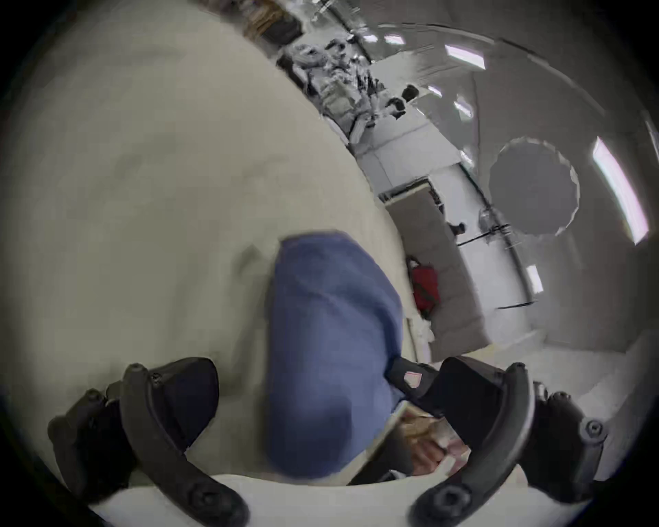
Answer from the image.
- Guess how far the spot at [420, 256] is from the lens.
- 42.6 in
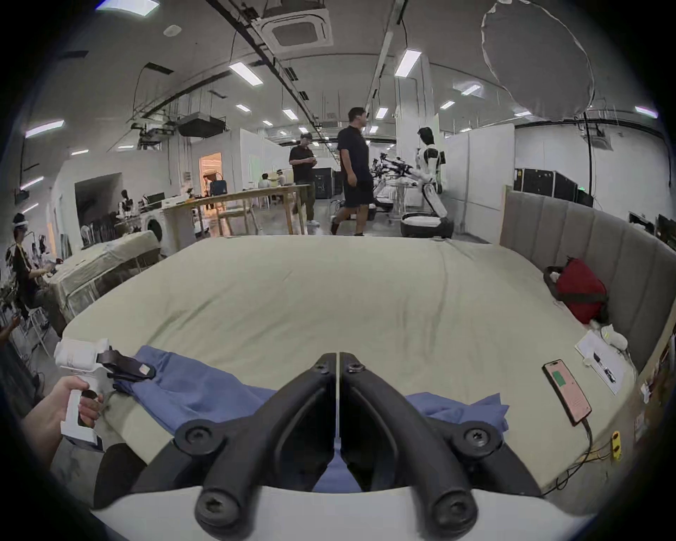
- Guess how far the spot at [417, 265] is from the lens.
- 27.9 in
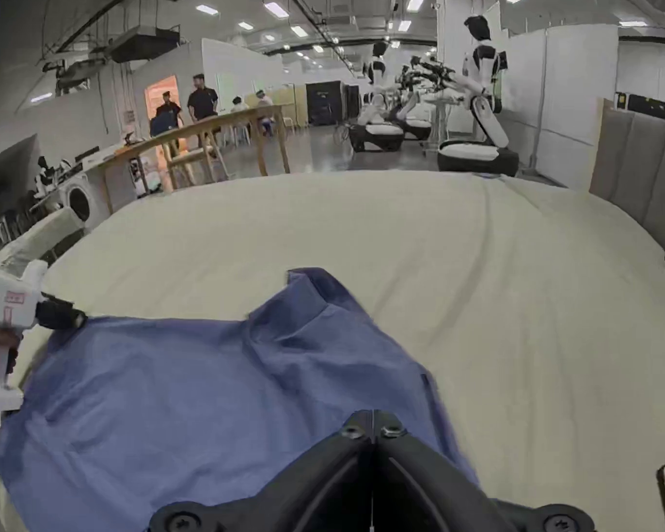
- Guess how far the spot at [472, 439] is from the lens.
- 6.7 in
